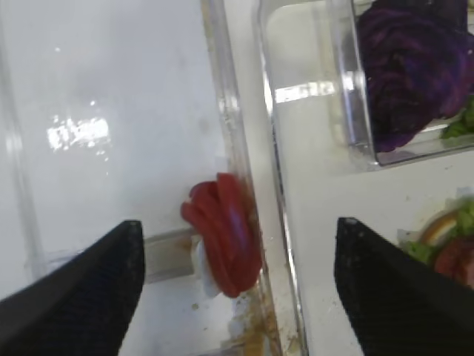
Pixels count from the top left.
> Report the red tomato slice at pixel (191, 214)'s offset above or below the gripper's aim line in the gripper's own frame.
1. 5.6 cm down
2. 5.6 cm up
1
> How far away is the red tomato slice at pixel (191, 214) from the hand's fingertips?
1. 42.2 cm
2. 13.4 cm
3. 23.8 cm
2
